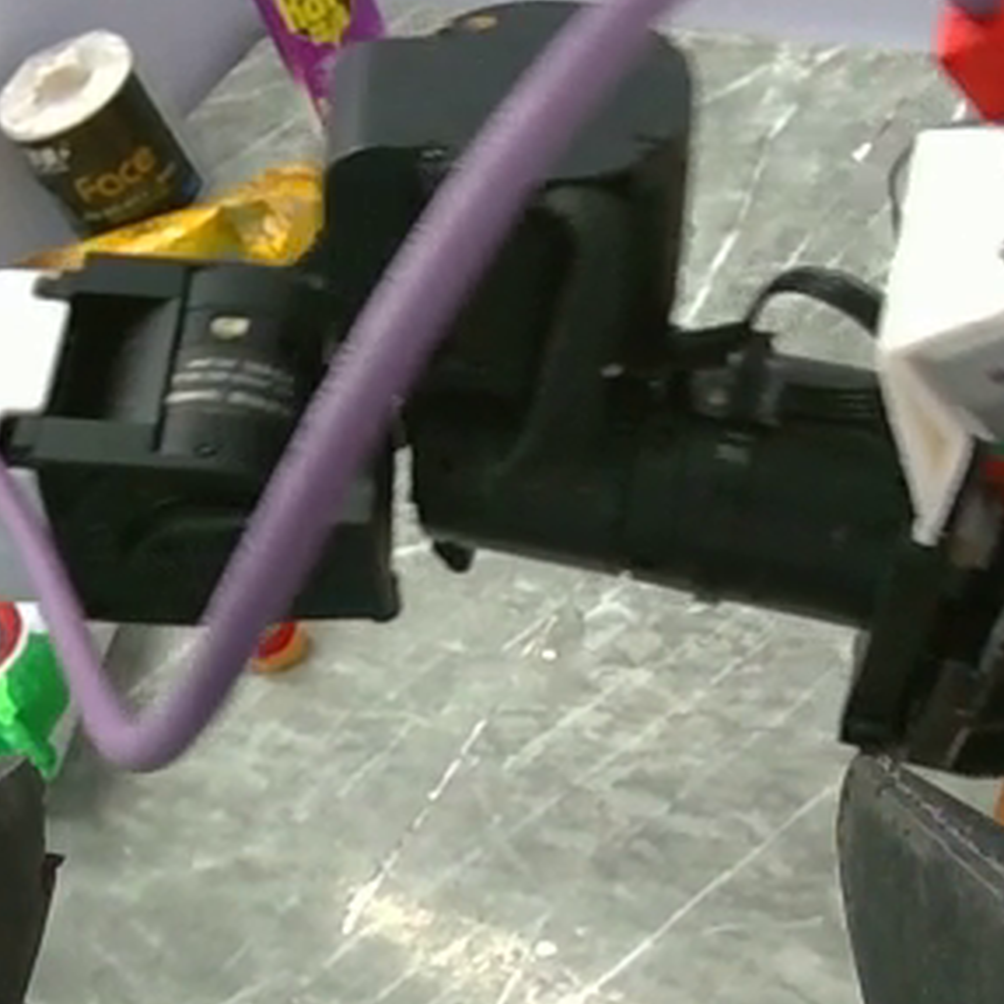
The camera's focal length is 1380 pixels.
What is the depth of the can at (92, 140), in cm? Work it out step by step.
Real span ~ 8.7 cm
Edges: (36, 172), (155, 105)
Apparent span = sqrt((155 - 36)**2 + (172 - 105)**2) = 137 px
Distance from the camera = focal length * real span / apparent span = 1380 * 8.7 / 137 = 87.6 cm
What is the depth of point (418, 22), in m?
0.995
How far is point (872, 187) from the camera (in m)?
0.750
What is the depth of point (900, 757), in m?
0.317
